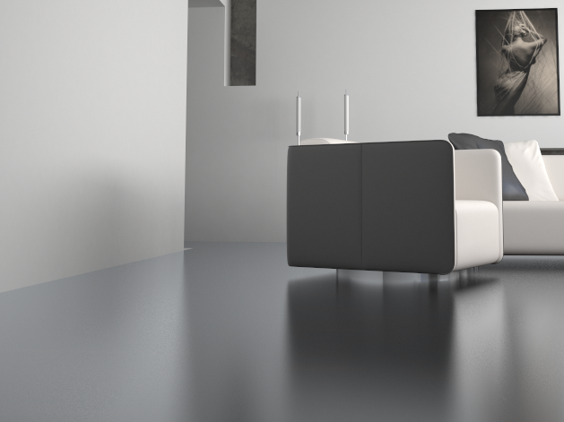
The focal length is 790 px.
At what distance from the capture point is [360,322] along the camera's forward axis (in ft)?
8.20

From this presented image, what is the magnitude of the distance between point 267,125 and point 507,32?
2407mm

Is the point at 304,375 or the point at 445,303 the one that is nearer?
the point at 304,375

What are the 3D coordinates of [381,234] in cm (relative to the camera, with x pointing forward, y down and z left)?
(375, 11, -47)

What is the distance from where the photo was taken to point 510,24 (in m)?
7.15

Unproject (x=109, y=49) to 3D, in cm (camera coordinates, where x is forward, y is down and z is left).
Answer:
(445, -92, 98)

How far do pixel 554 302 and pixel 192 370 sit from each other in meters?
1.70

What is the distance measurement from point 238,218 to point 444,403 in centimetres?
607

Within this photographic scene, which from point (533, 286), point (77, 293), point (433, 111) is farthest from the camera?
point (433, 111)

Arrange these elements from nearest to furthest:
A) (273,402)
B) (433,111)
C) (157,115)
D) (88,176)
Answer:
(273,402) < (88,176) < (157,115) < (433,111)

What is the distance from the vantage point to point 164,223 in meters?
5.62

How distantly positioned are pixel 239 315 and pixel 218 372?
862 mm

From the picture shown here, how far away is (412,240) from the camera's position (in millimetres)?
3668

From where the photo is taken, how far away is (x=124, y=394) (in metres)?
1.58

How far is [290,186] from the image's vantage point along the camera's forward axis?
4025 mm

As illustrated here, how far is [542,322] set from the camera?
97.6 inches

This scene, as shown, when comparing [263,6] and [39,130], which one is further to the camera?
[263,6]

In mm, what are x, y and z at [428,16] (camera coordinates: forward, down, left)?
(7253, -1826, -1375)

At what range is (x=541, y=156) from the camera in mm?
5365

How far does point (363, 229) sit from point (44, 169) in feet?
4.98

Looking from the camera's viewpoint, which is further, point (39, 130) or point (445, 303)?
point (39, 130)

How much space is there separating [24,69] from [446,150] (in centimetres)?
191

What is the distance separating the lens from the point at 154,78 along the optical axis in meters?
5.31
